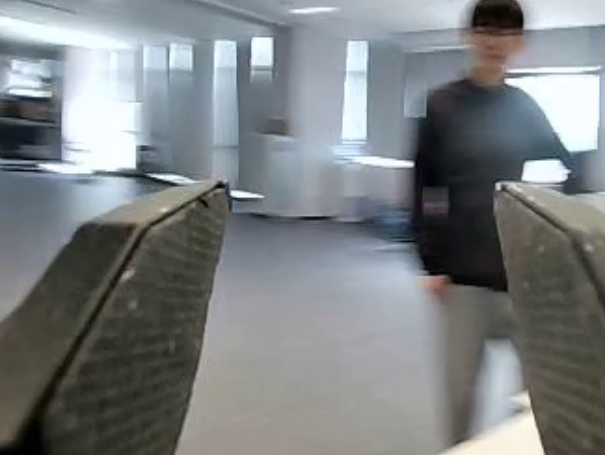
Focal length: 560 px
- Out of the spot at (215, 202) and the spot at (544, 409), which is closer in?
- the spot at (544, 409)
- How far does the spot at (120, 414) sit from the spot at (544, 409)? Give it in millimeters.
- 55 mm
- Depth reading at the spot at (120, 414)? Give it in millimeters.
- 70 mm
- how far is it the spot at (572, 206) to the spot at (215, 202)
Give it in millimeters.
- 58 mm
